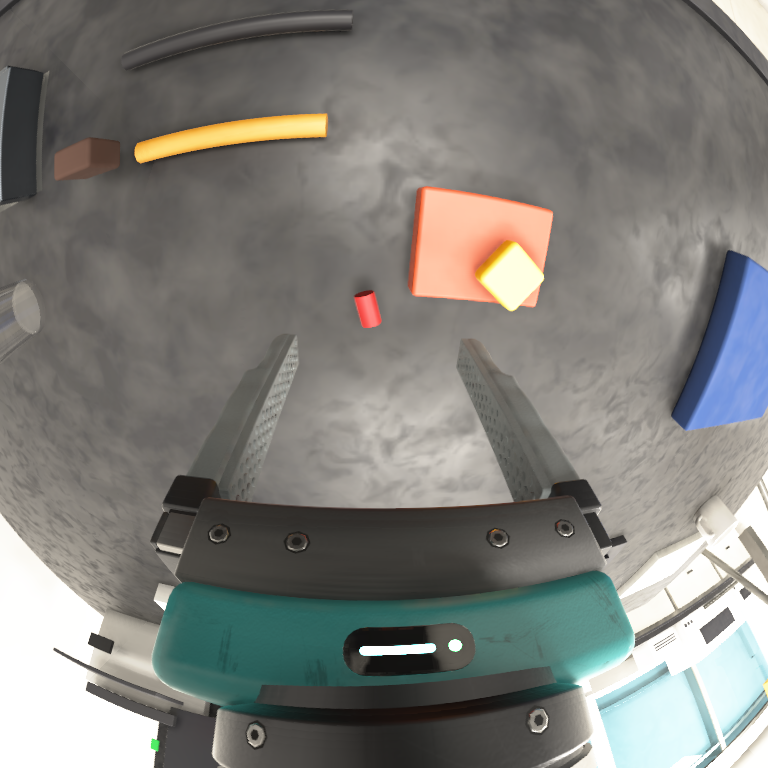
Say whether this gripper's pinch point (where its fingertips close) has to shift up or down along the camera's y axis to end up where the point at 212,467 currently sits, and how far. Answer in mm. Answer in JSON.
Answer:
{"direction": "down", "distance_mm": 39}

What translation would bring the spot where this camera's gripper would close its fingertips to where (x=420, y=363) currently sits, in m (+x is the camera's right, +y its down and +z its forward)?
(0.030, 0.001, 0.089)

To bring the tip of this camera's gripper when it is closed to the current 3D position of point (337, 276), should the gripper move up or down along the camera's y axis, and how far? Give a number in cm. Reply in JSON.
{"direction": "up", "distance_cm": 5.6}

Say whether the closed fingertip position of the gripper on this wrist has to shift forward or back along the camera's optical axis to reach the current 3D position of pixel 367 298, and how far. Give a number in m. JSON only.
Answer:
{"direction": "forward", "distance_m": 0.046}

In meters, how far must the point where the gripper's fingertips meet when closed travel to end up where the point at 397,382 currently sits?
0.098

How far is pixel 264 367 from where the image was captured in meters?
0.128

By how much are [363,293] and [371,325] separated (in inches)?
0.88

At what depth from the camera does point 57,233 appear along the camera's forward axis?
165 millimetres

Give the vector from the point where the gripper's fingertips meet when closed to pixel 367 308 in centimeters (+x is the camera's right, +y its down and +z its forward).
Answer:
(-0.8, -3.3, 5.0)

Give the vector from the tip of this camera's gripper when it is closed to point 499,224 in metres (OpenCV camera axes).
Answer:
(0.074, -0.082, 0.018)

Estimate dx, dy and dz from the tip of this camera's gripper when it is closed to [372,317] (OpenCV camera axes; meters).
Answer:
(-0.005, -0.027, 0.053)

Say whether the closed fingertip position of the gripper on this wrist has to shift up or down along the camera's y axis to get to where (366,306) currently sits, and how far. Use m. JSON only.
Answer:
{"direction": "up", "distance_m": 0.034}

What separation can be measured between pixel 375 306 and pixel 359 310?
0.011 meters

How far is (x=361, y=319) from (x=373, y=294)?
19mm

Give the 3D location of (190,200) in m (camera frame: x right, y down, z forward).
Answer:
(-0.131, -0.124, 0.178)

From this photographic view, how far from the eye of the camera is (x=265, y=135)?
154 millimetres

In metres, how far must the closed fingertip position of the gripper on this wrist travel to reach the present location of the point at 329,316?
0.080

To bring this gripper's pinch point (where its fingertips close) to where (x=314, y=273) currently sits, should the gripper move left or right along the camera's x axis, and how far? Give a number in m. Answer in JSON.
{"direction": "left", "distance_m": 0.044}

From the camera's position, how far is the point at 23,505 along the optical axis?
33.8 cm

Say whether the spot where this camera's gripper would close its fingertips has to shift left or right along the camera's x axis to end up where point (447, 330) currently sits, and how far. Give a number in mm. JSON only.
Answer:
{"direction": "right", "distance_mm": 49}
